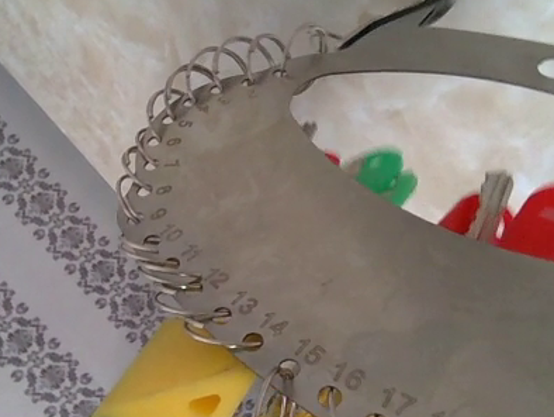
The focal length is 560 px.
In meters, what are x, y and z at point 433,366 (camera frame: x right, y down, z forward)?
(0.031, 0.031, 0.108)

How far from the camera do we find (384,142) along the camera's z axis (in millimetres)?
288

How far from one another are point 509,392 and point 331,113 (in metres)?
0.22

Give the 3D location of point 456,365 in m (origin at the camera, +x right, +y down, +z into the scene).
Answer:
(0.035, 0.031, 0.108)

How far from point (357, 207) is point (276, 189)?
22 mm

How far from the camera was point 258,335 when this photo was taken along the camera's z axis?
0.382ft

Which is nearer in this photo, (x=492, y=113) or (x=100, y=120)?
(x=492, y=113)

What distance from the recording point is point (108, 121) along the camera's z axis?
54.5 centimetres

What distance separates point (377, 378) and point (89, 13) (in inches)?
15.75

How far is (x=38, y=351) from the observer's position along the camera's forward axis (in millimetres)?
665

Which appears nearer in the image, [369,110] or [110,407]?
[110,407]

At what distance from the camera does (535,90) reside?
0.21 meters

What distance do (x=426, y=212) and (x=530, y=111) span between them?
0.295 ft

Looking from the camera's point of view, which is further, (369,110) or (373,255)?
(369,110)

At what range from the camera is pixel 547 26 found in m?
0.20

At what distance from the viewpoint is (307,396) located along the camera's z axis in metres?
0.11

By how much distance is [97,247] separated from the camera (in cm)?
72.5
